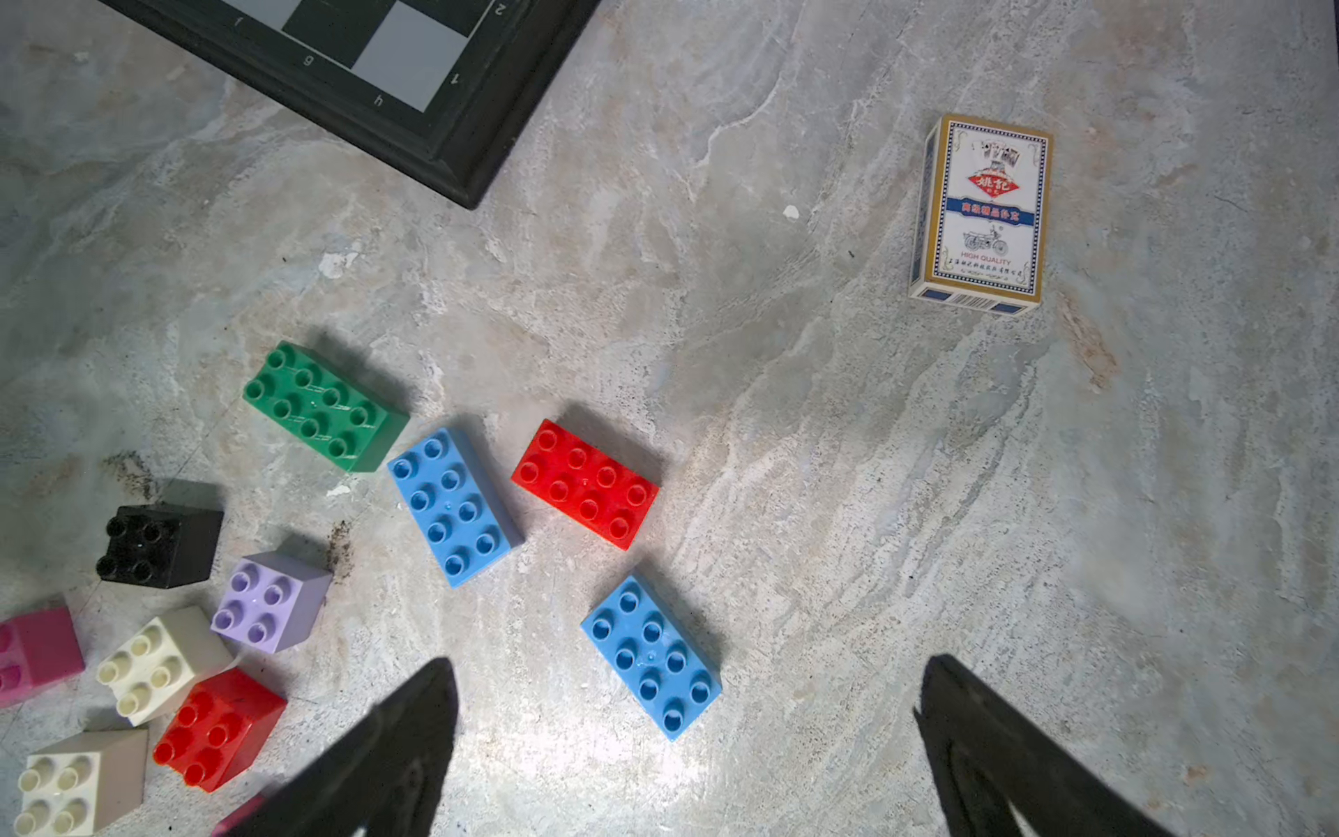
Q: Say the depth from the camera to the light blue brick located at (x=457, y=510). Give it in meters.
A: 0.212 m
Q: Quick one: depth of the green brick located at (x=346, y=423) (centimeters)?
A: 22.1 cm
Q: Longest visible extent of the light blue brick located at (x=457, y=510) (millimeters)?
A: 61 mm
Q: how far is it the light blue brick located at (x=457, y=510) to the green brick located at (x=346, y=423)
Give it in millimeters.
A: 69 mm
